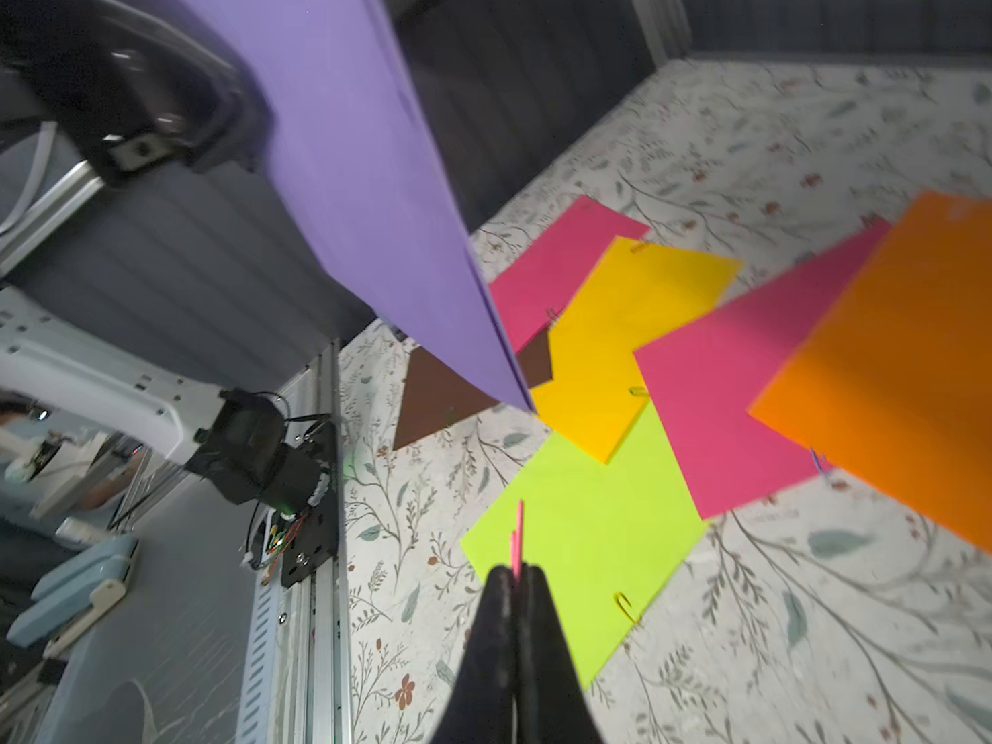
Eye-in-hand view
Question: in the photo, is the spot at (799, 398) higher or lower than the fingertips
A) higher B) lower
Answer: A

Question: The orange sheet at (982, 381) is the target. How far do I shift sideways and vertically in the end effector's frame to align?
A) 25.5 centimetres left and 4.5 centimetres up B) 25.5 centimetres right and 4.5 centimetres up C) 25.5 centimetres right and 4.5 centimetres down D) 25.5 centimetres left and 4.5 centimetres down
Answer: C

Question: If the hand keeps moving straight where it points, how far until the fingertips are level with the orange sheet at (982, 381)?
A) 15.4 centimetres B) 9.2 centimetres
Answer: A

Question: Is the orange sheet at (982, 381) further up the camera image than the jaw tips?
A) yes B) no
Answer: A

